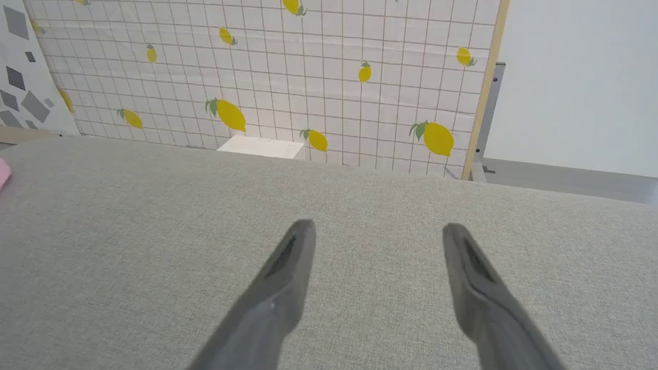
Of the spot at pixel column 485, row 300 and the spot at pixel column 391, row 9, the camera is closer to the spot at pixel column 485, row 300.
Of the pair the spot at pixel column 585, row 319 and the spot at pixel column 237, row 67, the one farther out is the spot at pixel column 237, row 67.
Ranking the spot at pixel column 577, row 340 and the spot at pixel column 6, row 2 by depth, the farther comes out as the spot at pixel column 6, row 2.
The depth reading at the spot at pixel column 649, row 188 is 973 mm.
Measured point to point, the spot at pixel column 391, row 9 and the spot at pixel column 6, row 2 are 1076 mm apart.
